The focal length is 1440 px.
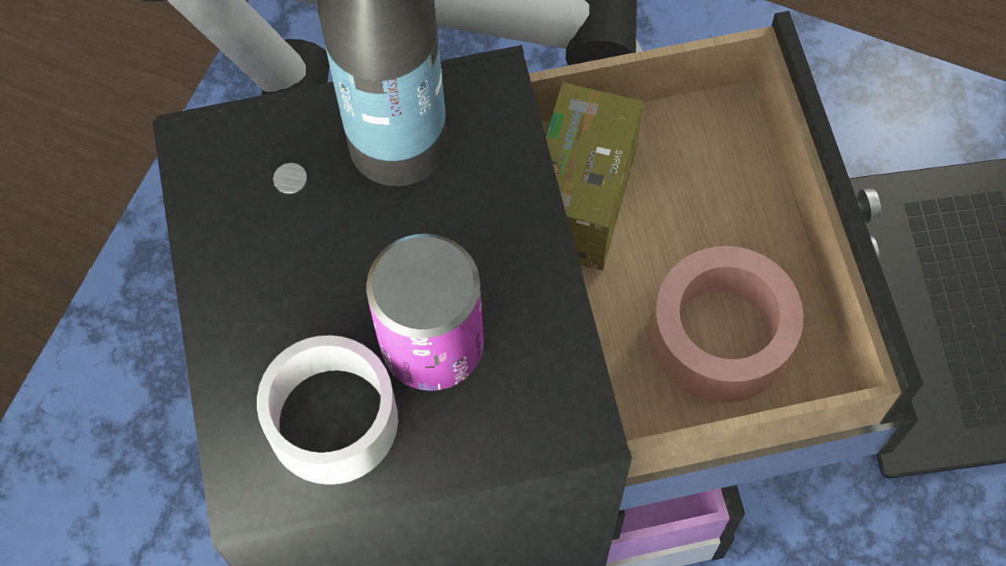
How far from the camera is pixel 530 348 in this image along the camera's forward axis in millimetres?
1033

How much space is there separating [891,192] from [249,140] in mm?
805

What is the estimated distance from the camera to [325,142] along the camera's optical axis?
43.43 inches

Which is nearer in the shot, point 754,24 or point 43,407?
point 43,407

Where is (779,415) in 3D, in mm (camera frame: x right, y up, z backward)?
(199, -95, -1036)

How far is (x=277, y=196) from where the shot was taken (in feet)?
3.56

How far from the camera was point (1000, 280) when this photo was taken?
156.2 cm

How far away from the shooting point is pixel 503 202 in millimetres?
1081

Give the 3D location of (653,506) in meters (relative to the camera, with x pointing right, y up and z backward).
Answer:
(0.144, -0.213, -1.372)

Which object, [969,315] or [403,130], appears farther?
[969,315]

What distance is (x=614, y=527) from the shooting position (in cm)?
117.7

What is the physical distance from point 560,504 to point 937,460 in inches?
22.71

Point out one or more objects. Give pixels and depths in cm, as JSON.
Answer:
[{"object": "can", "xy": [427, 310], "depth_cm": 92.7}]

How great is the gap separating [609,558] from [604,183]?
411 mm

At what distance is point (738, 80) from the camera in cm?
122.3

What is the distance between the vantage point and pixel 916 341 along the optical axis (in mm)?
1536

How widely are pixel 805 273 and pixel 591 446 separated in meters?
0.27

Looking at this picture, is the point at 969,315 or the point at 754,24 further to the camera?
the point at 754,24
